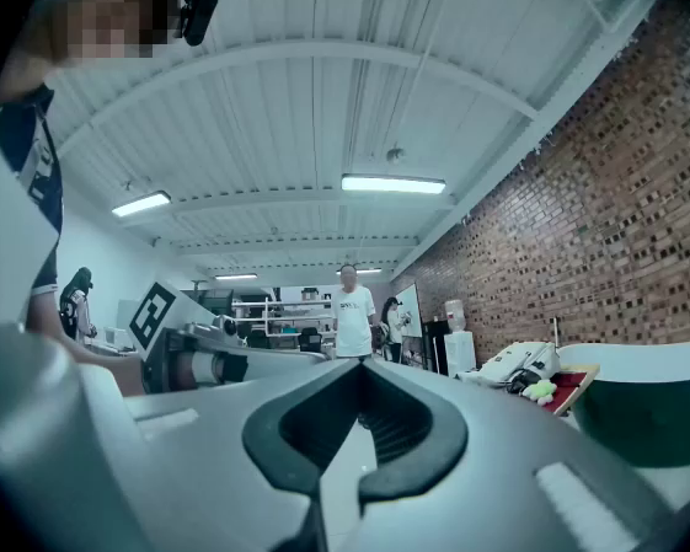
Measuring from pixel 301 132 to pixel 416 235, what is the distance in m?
3.06

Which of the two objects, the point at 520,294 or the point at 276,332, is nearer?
the point at 520,294

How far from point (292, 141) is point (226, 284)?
4664 mm

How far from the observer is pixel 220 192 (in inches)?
86.65

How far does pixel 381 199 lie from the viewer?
236.4cm

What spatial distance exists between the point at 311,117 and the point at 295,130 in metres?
0.22

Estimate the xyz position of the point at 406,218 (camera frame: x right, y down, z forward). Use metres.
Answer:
(1.102, -1.049, 3.130)

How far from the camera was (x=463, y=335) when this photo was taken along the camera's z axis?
2081mm

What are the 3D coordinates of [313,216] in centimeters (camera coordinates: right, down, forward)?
(-54.4, -98.3, 300.3)

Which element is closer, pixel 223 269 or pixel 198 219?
pixel 198 219

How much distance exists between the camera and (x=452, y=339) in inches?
84.60

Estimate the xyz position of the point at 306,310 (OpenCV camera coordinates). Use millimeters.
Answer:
(-1070, 962, 5129)

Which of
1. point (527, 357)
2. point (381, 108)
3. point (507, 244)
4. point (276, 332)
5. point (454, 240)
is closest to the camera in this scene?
point (527, 357)

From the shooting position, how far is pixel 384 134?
156.7 cm

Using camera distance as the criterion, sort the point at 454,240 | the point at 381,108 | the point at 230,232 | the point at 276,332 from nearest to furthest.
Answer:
the point at 381,108
the point at 454,240
the point at 230,232
the point at 276,332

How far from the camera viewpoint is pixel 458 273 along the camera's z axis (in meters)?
2.50

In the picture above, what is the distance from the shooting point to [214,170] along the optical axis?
1.82 meters

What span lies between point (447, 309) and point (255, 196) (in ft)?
10.04

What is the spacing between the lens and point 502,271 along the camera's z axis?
65.62 inches

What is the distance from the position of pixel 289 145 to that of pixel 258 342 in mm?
3632

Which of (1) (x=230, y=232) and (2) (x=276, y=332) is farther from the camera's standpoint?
(2) (x=276, y=332)

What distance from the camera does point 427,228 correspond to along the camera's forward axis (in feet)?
11.07

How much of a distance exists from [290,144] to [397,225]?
237.8cm
